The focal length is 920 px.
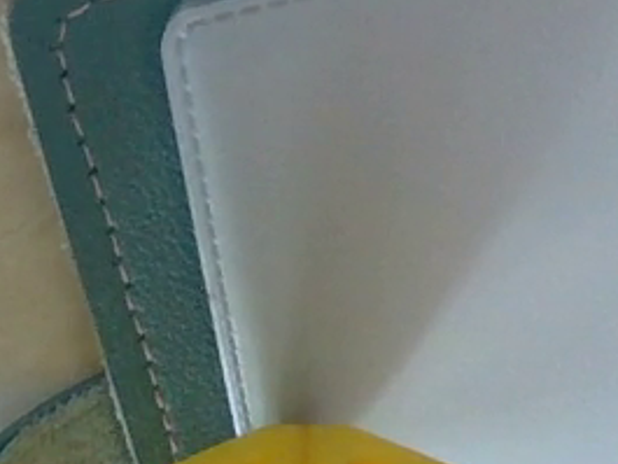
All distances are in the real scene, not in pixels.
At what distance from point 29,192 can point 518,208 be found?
0.045 metres

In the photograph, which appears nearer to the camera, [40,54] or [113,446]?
[40,54]

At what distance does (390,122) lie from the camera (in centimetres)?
7.9

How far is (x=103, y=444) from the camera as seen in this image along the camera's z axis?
9.1cm

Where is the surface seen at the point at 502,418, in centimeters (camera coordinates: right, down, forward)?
(2.1, 2.0, 10.1)

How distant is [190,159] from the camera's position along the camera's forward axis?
0.077 metres

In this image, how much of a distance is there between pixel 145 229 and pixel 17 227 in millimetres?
11

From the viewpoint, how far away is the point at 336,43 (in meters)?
0.075

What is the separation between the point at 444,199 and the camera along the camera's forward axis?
0.085m

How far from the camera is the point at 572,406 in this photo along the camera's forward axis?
104 mm

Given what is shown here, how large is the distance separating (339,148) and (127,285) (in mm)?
23

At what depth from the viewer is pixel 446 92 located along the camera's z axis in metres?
0.079

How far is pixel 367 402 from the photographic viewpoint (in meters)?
0.095

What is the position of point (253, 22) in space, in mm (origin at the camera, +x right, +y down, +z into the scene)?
(-4, -17, 72)

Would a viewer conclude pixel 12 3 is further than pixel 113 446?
No

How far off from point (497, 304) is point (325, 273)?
0.75 inches

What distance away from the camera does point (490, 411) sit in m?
0.100

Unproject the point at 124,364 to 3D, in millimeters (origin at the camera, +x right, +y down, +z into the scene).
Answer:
(-17, 12, 87)

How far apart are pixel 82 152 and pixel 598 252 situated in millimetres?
52
